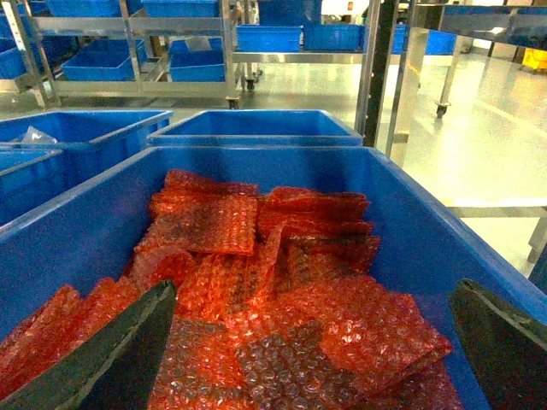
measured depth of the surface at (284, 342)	9.7 in
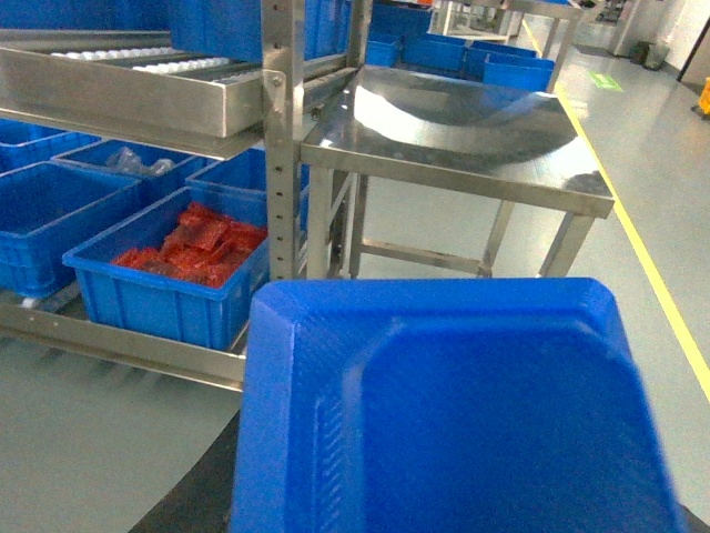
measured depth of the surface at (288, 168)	30.3 in
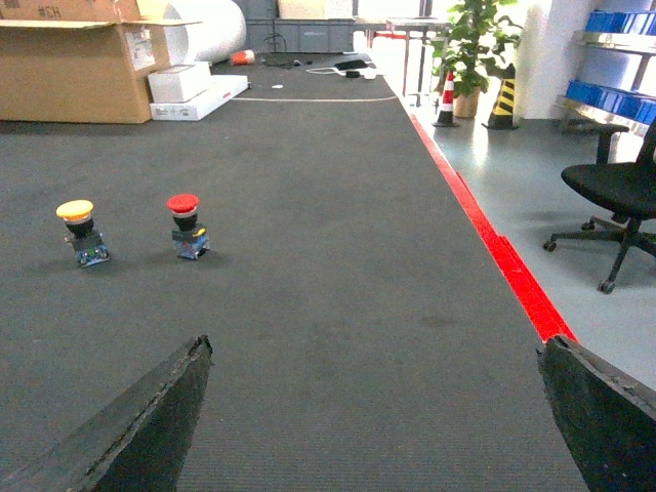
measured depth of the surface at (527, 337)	16.5 in
